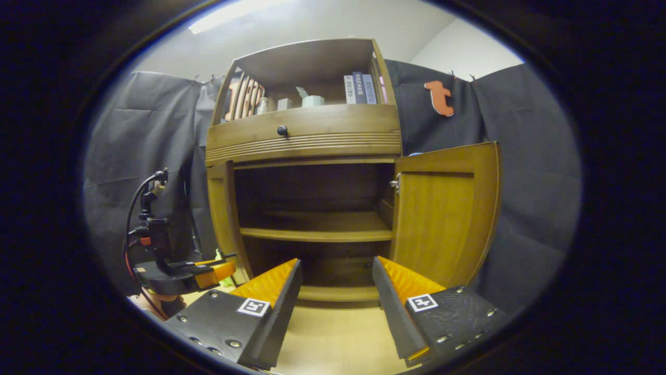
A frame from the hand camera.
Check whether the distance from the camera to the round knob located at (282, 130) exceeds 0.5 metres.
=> No
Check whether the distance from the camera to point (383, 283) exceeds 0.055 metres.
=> Yes
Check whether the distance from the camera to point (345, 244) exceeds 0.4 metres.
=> Yes
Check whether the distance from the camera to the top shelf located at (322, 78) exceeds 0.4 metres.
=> Yes
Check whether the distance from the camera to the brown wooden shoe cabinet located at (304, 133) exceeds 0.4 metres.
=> No
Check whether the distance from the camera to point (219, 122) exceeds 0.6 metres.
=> No
